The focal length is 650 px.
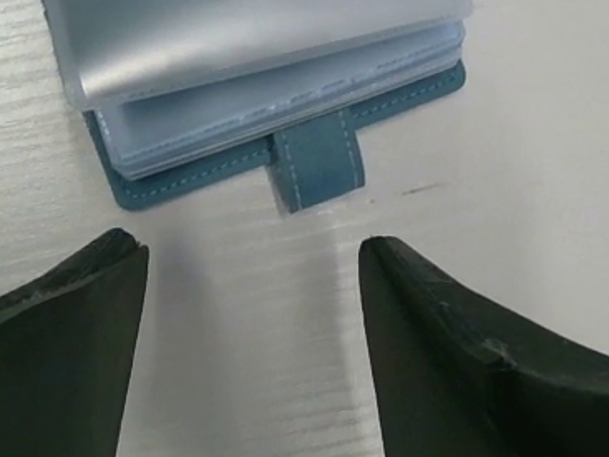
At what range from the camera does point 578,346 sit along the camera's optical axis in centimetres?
8.6

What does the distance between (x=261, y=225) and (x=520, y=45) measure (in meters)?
0.092

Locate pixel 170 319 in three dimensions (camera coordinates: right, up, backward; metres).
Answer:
(-0.038, -0.025, -0.183)

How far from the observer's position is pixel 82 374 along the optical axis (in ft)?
0.328

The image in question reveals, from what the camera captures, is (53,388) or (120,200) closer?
(53,388)

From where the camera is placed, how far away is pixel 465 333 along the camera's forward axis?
8.9 cm

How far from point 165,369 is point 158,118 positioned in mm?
72

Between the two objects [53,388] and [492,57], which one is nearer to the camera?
[53,388]

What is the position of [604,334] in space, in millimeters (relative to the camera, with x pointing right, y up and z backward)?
(91, -32, -208)

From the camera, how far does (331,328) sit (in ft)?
0.630

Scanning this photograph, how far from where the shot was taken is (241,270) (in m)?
0.185

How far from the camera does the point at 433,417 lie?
0.094 m

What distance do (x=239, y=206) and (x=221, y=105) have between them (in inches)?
1.32

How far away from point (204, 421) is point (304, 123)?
3.51 inches

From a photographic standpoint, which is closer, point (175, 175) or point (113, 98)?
point (113, 98)

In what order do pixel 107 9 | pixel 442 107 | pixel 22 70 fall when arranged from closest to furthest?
1. pixel 107 9
2. pixel 22 70
3. pixel 442 107

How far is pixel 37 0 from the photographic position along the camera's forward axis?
0.536 ft

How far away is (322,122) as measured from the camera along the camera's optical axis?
0.553ft

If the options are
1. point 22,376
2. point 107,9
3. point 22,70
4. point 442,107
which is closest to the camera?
point 22,376

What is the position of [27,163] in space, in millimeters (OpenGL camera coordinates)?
(-75, 17, -170)

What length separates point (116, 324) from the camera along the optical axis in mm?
124

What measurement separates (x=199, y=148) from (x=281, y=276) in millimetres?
46
